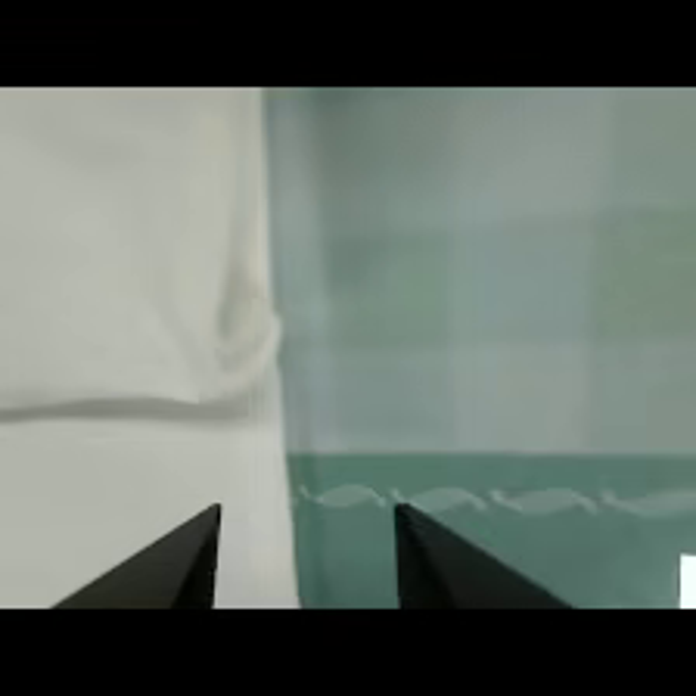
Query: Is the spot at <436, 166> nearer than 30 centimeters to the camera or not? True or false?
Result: True.
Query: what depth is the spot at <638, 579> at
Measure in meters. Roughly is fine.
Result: 0.26 meters.
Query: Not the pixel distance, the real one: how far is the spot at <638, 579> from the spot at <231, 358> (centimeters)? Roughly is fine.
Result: 17 centimeters.
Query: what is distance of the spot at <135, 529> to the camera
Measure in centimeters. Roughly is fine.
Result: 33 centimeters.
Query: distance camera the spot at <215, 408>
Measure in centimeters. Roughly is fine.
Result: 29 centimeters.
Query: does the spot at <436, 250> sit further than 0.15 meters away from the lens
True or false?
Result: True.
